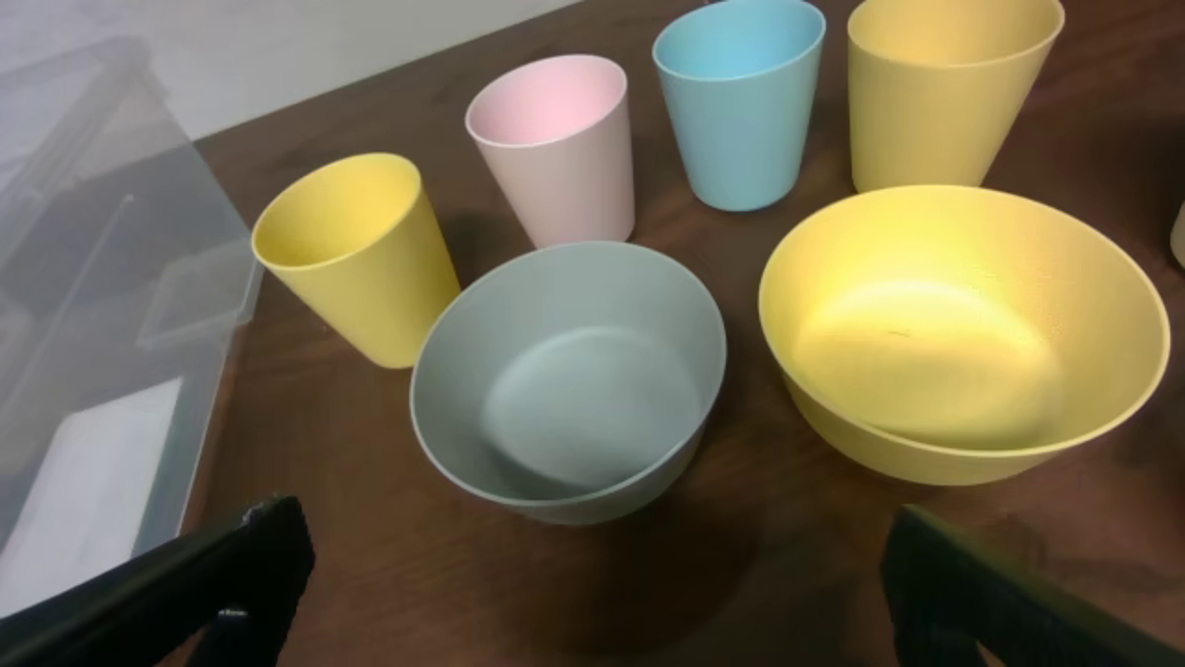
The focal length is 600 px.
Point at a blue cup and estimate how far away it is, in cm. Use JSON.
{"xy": [737, 49], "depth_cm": 30.1}
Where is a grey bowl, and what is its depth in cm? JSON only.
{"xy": [569, 369], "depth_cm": 27.5}
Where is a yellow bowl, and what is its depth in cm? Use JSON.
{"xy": [965, 321], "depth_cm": 24.3}
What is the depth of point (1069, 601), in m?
0.066
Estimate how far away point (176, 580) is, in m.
0.068
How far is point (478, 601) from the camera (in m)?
0.216
